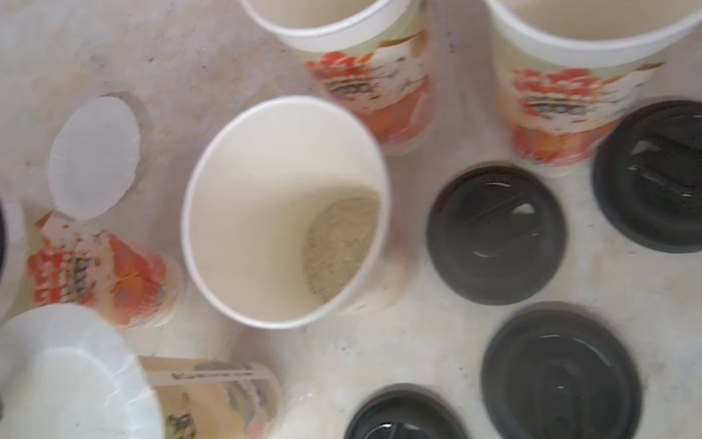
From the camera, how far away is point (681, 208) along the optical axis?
278mm

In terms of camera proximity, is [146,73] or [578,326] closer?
[578,326]

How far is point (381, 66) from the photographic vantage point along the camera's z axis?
229 millimetres

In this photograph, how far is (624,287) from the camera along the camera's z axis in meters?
0.29

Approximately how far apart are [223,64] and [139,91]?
98 mm

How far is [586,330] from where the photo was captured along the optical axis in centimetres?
27.9

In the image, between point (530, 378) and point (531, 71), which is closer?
point (531, 71)

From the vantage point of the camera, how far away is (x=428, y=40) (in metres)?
0.25

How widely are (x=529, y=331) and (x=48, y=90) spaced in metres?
0.53

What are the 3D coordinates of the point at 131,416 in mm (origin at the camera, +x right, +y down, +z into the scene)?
(-88, 73, 169)

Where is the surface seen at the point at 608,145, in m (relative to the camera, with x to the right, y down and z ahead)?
(0.163, -0.043, 0.299)

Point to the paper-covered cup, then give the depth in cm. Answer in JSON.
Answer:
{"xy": [217, 412], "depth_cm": 23.2}

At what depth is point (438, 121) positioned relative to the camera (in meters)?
0.35

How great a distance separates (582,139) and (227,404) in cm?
23.8

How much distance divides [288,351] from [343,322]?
49 millimetres

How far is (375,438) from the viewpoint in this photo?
0.29m

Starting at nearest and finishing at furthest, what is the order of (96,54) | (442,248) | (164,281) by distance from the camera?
(442,248)
(164,281)
(96,54)

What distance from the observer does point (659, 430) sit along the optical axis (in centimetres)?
27.1
